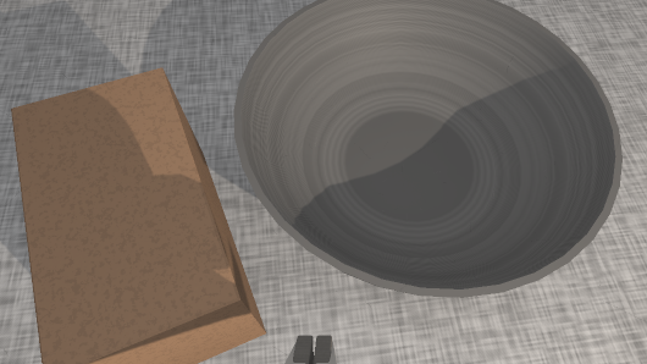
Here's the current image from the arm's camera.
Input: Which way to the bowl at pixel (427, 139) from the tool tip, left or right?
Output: right
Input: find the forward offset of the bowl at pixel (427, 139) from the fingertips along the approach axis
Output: 12.3 centimetres
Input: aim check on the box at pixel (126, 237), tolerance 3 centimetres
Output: no
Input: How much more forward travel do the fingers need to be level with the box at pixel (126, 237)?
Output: 1.5 centimetres
